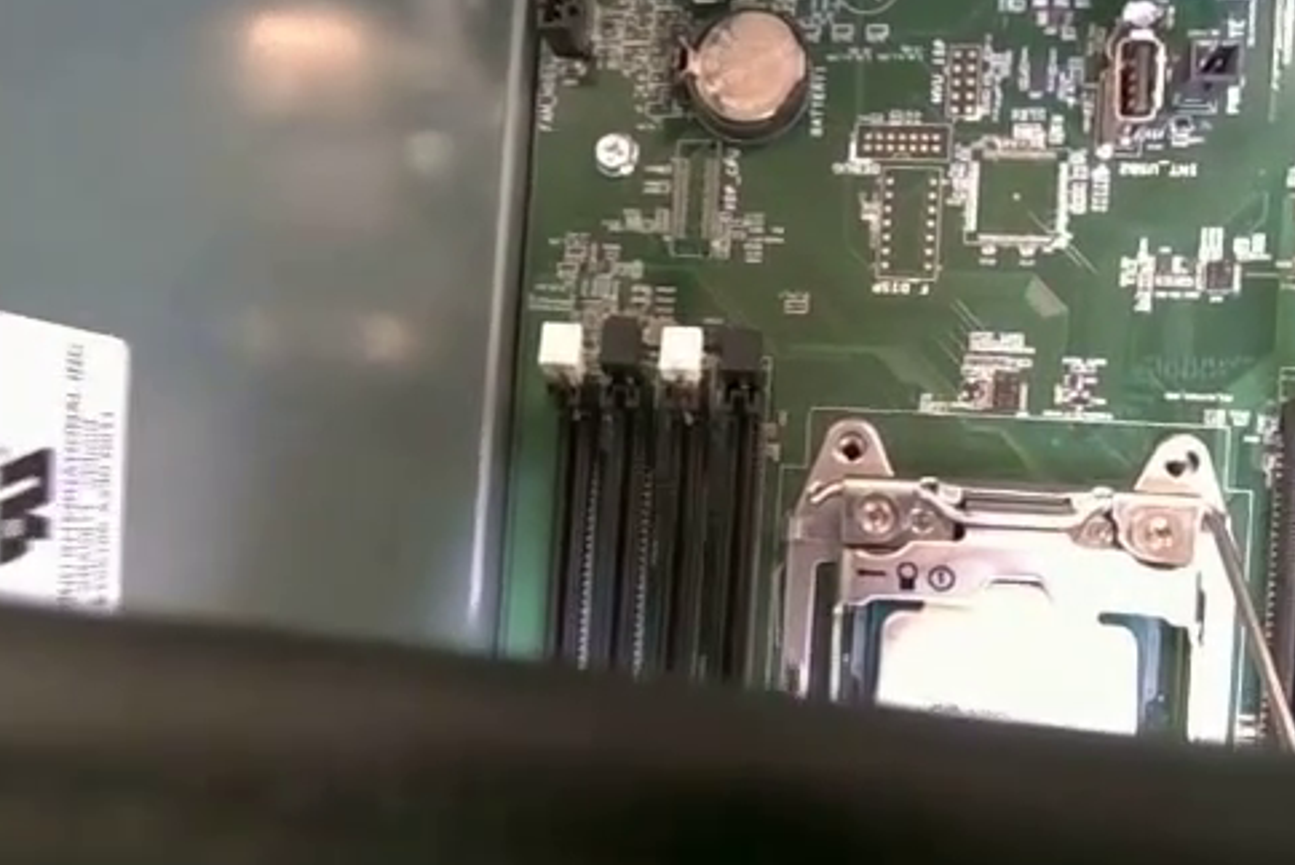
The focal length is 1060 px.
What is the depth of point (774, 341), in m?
0.190
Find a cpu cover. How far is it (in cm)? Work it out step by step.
Pixel: (999, 528)
Endpoints: (787, 571), (1228, 589)
Size in pixels = √((1228 − 787)² + (589 − 571)²) = 441 px
Actual size ≈ 7.4 cm
Depth = focal length × actual size / size in pixels = 1060 × 7.4 / 441 = 17.8 cm
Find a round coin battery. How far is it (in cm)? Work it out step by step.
Pixel: (745, 73)
Endpoints: (678, 73), (809, 73)
Size in pixels = 809 − 678 = 131 px
Actual size ≈ 2.3 cm
Depth = focal length × actual size / size in pixels = 1060 × 2.3 / 131 = 18.6 cm
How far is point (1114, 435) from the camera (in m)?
0.181
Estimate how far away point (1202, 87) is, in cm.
17.3
